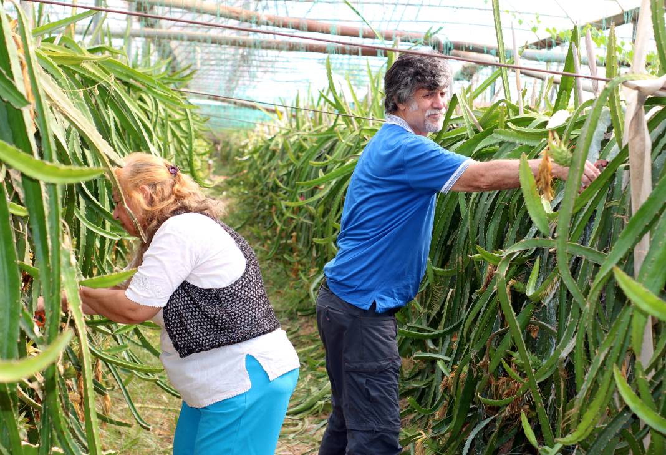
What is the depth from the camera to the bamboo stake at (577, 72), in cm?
174.3
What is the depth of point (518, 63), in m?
2.13
